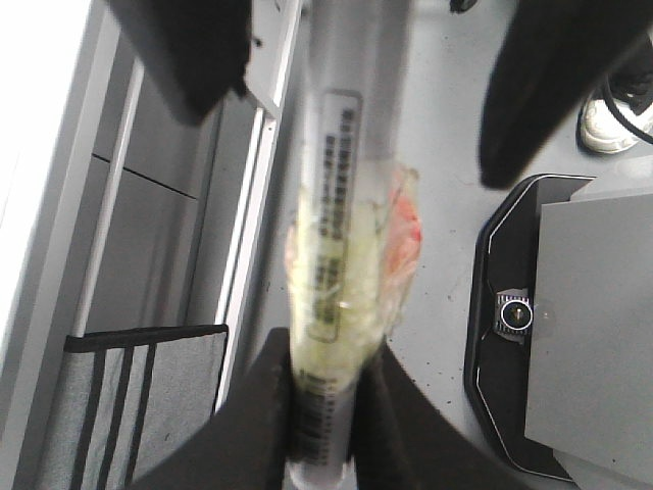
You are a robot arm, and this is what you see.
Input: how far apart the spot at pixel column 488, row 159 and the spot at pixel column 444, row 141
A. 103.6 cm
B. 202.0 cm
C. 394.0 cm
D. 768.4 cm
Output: A.
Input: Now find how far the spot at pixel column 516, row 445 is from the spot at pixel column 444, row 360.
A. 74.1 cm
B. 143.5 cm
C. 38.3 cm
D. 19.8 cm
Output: D.
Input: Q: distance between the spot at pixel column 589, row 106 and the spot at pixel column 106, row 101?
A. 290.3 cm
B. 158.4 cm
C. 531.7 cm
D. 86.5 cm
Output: D.
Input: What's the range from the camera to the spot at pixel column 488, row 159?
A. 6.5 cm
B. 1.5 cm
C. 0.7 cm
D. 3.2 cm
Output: A.
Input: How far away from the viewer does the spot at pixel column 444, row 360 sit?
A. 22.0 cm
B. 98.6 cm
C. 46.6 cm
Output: B.
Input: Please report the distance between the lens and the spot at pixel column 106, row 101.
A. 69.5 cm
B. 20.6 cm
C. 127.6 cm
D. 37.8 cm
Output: D.
